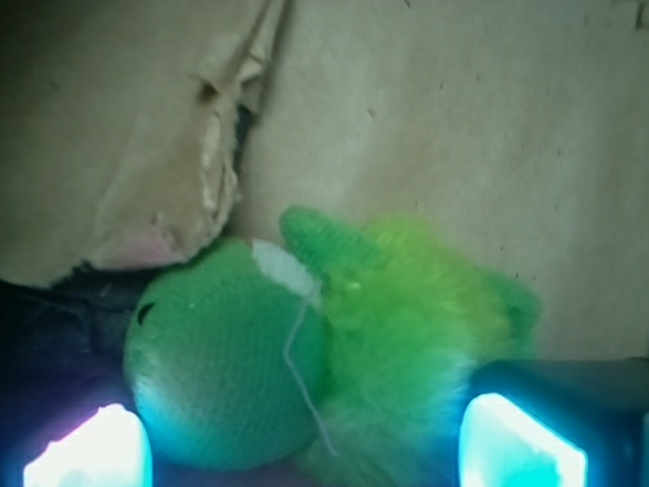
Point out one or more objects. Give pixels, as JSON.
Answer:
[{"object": "green animal", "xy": [322, 360]}]

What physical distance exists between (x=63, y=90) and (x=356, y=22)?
0.195 feet

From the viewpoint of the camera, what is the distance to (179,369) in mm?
72

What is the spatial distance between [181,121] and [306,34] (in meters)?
0.031

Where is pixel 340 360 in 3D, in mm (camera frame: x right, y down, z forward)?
(3, 22, 80)

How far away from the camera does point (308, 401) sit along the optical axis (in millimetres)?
79

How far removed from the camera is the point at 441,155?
0.091 meters

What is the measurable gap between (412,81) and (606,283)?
6.1 centimetres

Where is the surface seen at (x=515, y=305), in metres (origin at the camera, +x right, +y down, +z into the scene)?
(0.039, 0.012, 0.089)

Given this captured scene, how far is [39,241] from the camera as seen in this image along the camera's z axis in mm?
76

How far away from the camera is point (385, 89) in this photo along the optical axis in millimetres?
88

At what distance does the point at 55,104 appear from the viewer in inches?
3.08

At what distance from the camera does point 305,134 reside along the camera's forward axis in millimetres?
87

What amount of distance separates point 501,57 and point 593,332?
0.206ft

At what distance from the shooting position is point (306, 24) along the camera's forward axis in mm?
85
